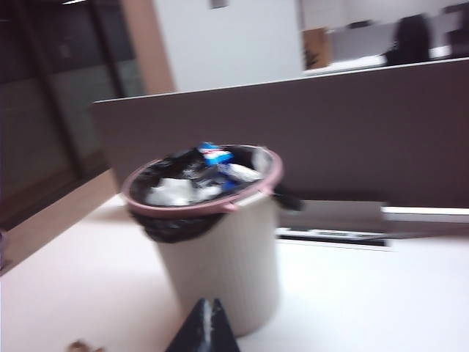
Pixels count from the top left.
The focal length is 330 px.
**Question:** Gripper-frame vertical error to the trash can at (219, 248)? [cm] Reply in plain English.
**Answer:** For the arm to point straight at the trash can at (219, 248), its up/down shift in the gripper's own frame is 24.8cm down.

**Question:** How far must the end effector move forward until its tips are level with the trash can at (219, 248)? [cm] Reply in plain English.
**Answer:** The forward offset of the trash can at (219, 248) from the gripper's fingertips along the gripper's axis is 27.8cm.

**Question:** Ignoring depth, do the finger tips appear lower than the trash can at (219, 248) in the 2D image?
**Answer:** Yes.

